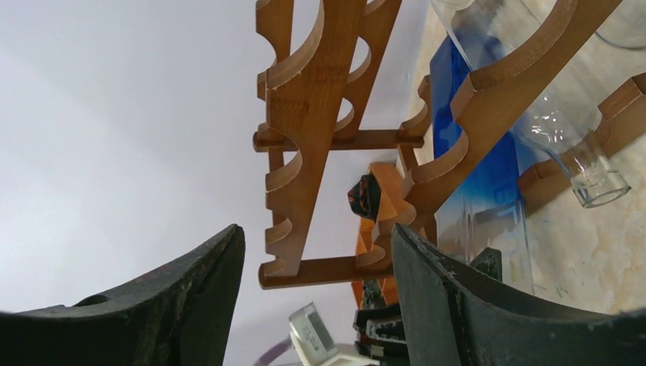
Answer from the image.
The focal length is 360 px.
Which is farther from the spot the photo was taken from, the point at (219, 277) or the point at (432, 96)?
The point at (432, 96)

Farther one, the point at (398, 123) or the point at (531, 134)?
The point at (398, 123)

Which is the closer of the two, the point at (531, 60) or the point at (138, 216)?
The point at (531, 60)

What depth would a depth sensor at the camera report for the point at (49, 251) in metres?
0.696 m

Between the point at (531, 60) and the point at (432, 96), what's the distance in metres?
0.265 m

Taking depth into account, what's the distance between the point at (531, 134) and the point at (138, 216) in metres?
0.670 m

